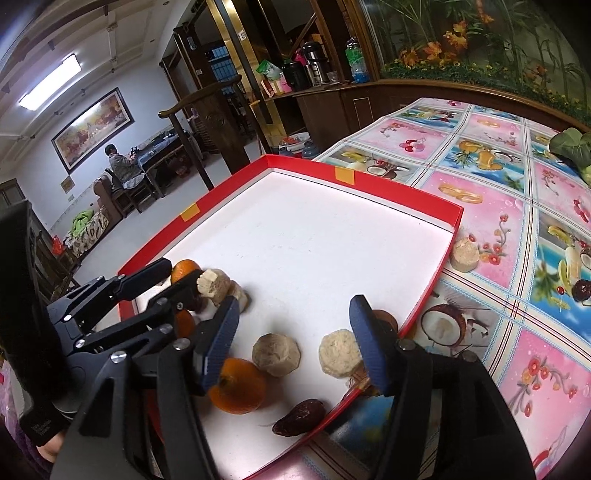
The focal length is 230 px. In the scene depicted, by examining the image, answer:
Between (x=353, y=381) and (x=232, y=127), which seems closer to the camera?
(x=353, y=381)

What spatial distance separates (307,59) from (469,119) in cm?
154.3

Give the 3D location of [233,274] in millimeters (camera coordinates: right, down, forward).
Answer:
(-53, 27, 196)

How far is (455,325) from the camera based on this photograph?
4.44 inches

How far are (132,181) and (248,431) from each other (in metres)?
3.86

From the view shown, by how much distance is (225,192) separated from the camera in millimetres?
285

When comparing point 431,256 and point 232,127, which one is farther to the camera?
point 232,127

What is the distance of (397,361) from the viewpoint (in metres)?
0.07

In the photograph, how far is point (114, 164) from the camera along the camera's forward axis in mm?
2627

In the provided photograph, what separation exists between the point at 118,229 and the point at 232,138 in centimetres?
326.0

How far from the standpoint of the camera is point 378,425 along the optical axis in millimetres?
88

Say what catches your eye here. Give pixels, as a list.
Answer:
- fruit-print tablecloth (517,207)
- brown round fruit (385,317)

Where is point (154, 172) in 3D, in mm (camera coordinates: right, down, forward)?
(-2171, -1125, 2979)

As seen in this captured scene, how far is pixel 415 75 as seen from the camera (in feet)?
2.84

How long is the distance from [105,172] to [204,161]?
2023mm

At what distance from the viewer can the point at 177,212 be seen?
7.832 feet

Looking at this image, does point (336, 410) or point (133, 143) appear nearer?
point (336, 410)

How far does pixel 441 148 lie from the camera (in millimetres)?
264
